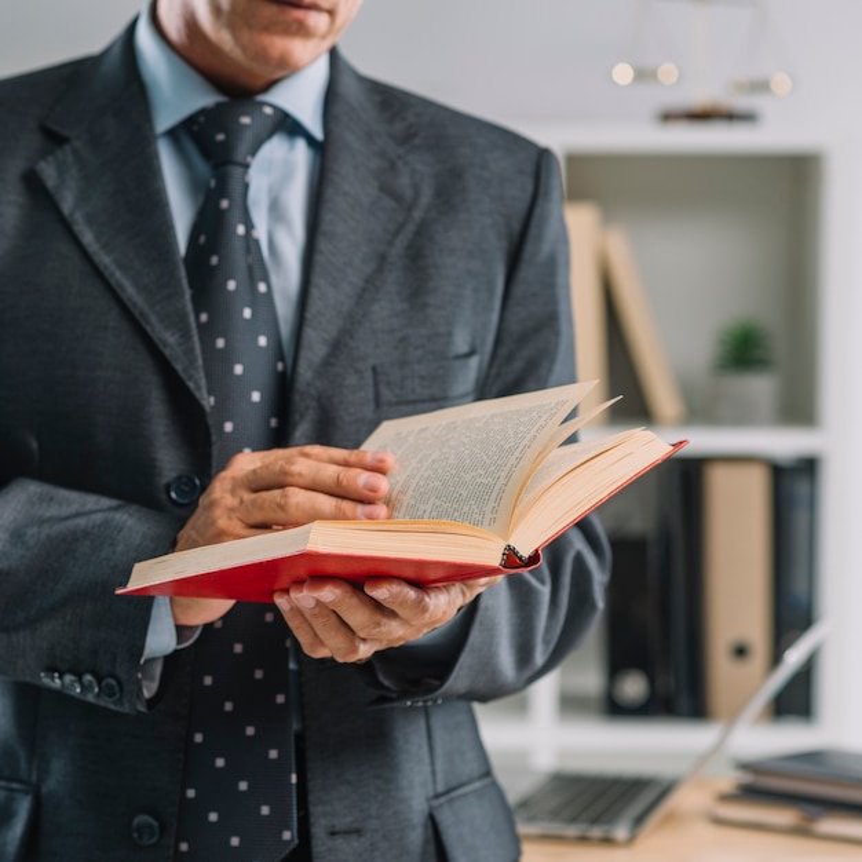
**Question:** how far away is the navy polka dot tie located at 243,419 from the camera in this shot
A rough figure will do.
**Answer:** Roughly 1.47 metres from the viewpoint.

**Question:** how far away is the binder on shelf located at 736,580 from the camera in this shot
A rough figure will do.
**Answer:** Roughly 2.39 metres from the viewpoint.

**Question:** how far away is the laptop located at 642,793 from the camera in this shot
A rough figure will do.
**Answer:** Roughly 1.89 metres from the viewpoint.

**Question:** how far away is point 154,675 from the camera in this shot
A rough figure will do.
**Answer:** Roughly 1.41 metres from the viewpoint.

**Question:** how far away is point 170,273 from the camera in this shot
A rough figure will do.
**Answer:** Roughly 1.47 metres from the viewpoint.

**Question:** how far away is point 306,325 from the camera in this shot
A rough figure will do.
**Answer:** Roughly 1.47 metres from the viewpoint.

